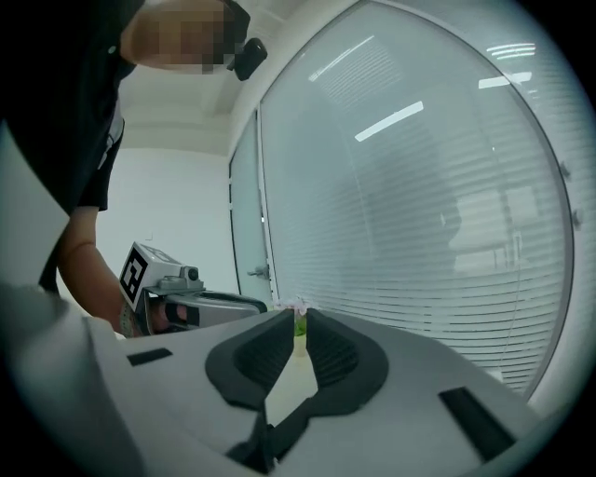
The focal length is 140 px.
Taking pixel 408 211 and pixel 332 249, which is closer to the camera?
pixel 408 211

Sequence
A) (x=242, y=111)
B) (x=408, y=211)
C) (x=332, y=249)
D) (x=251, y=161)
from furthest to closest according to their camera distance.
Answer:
(x=242, y=111) → (x=251, y=161) → (x=332, y=249) → (x=408, y=211)

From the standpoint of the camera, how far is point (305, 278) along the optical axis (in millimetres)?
596

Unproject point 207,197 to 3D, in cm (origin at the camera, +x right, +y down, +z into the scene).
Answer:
(-105.5, -47.5, 141.4)

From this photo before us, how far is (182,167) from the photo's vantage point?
1.27 m

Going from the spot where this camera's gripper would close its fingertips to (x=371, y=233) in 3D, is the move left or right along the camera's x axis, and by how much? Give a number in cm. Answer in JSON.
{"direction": "right", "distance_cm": 21.3}

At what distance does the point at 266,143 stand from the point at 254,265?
83.4 centimetres

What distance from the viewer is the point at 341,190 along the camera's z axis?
44.1 cm

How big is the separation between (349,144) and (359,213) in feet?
0.76

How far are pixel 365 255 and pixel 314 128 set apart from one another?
1.758ft

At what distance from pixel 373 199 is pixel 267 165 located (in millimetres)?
676

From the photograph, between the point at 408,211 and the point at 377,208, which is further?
the point at 377,208

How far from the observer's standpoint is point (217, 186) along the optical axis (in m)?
1.49

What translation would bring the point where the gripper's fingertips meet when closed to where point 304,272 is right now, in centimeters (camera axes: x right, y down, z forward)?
(2.7, 9.6, 49.9)

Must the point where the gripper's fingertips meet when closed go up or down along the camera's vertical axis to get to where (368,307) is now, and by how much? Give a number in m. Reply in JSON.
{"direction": "down", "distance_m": 0.166}

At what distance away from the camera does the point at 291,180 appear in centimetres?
62.4

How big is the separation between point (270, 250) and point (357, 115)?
0.72m

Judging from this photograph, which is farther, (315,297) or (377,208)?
(315,297)

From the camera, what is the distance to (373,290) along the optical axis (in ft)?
1.25

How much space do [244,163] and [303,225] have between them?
961 mm

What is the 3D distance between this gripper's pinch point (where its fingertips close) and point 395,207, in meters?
0.36

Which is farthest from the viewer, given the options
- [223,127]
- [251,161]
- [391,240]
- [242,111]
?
[223,127]

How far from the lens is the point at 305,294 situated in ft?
1.98

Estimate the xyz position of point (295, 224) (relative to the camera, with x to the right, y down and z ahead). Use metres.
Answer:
(-0.017, -0.060, 0.628)

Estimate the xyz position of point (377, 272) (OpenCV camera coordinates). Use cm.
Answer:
(22.6, 9.8, 37.1)

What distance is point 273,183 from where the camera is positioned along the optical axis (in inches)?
29.40

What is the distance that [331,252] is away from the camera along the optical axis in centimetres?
48.9
